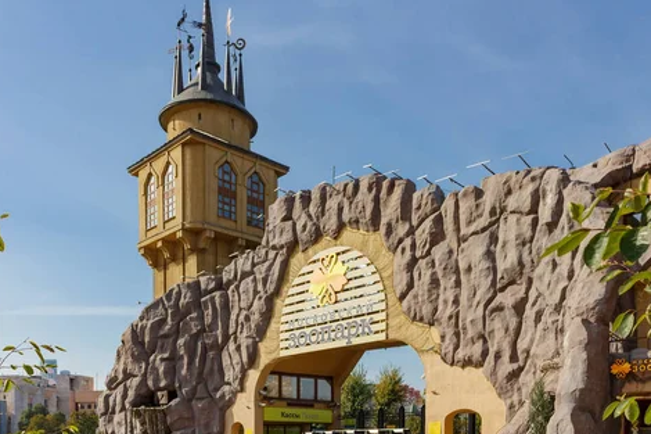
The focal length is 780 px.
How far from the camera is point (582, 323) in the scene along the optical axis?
20081mm

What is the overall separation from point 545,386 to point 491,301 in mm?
4043

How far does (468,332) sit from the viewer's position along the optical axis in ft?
84.5

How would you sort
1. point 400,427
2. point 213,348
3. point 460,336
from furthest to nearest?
point 213,348
point 400,427
point 460,336

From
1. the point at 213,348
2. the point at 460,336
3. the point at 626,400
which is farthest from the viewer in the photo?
the point at 213,348

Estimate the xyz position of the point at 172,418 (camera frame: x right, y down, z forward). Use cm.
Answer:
(-713, 936, 3654)

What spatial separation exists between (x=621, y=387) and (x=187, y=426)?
2264cm

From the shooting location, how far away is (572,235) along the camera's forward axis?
2743 mm

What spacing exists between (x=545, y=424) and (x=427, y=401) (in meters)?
6.43

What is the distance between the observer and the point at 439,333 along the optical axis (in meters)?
26.8

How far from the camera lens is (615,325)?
3.26 m

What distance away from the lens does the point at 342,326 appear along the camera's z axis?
30.8m

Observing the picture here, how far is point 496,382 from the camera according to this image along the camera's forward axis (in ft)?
80.7

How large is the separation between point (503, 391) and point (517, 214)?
568cm

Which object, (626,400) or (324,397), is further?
(324,397)

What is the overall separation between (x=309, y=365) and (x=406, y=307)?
10056mm

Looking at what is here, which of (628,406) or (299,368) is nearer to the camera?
(628,406)

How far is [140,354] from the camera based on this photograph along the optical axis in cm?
3960

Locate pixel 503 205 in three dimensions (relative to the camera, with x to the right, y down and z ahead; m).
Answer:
(5.92, -0.37, 25.92)

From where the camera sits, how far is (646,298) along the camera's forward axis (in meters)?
22.2

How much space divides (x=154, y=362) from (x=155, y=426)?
10.3 feet

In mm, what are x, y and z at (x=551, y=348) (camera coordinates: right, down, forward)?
(6655, 3868, 22842)

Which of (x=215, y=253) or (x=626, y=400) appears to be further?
(x=215, y=253)
